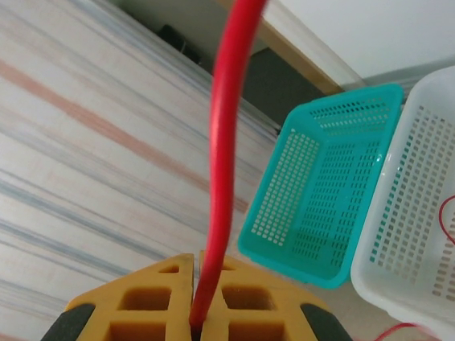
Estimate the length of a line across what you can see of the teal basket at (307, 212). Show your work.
Physical size ≈ 35.4 cm
Edges: (288, 275), (346, 92)
Size in the image = √((346 - 288)² + (275 - 92)²) = 192 px
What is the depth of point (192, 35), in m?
3.619
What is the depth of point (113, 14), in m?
0.761
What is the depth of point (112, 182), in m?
0.787
